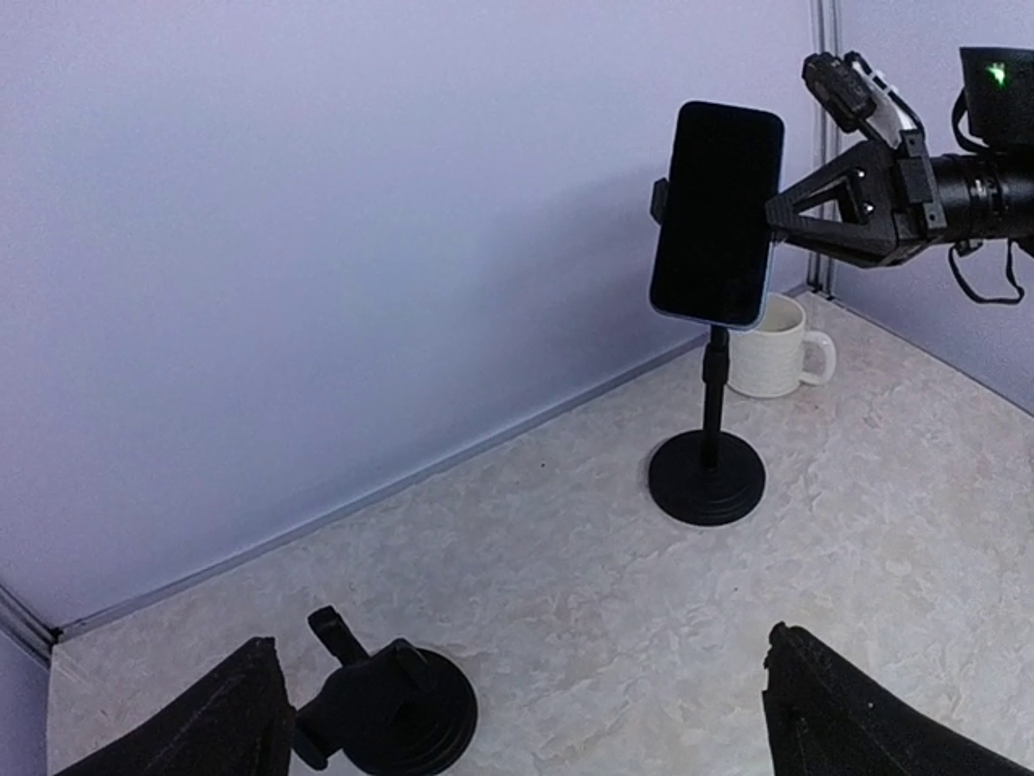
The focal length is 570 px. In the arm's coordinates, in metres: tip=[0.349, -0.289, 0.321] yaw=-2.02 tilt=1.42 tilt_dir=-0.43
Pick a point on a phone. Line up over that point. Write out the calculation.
Phone: pixel (727, 157)
Going straight down, the gripper lands: below the image
Error right in the image ≈ 0.134 m
Error up in the image ≈ 0.295 m
Image right, in the arm's axes = (cos(yaw), sin(yaw)) = (cos(-2.02), sin(-2.02)) = (-0.434, -0.901)
Image up, in the arm's axes = (-sin(yaw), cos(yaw)) = (0.901, -0.434)
Move = error right · image right + error up · image up = 0.134 · (-0.434, -0.901) + 0.295 · (0.901, -0.434) = (0.208, -0.249) m
Target = tip + move = (0.349, -0.289) + (0.208, -0.249) = (0.557, -0.538) m
Distance to move = √(0.208² + (-0.249)²) = 0.324 m
Lined up to begin with (within 0.02 m)? 0.324 ≥ 0.02, so no
